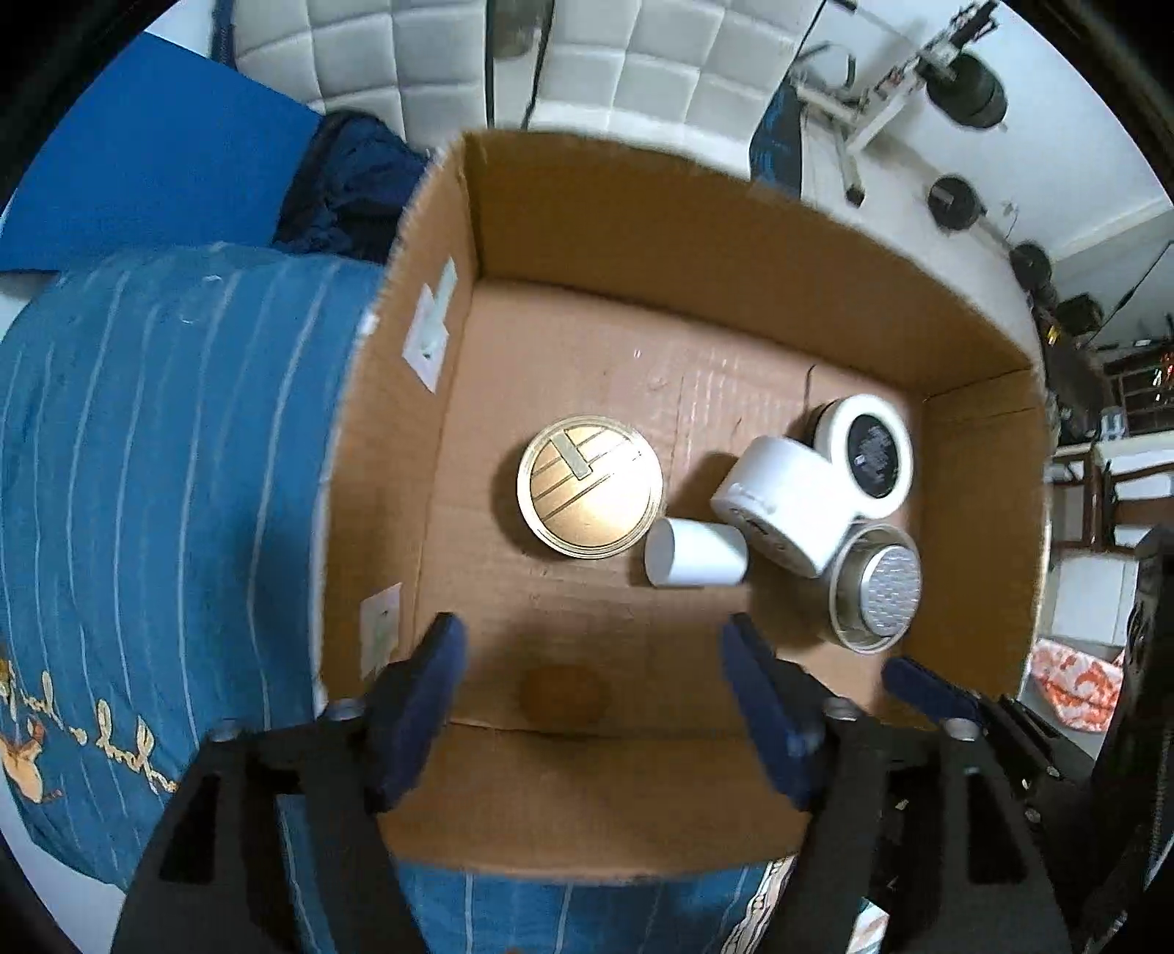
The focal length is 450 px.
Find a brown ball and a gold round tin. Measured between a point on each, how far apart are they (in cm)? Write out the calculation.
Brown ball: pixel (560, 697), depth ≈ 22.0 cm
Gold round tin: pixel (588, 475), depth ≈ 19.7 cm
Offset in the image plane ≈ 11.6 cm
Depth offset = 22.0 - 19.7 = 2.3 cm
Straight-line distance = √(offset in the image plane² + depth offset²) = √(11.6² + 2.3²) = 11.8 cm
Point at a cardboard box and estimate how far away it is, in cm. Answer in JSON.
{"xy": [658, 293], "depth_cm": 22.0}
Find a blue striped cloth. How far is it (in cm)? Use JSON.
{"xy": [205, 492], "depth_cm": 18.8}
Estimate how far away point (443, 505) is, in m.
0.215
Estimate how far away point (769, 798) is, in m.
0.162
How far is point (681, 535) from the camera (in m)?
0.202
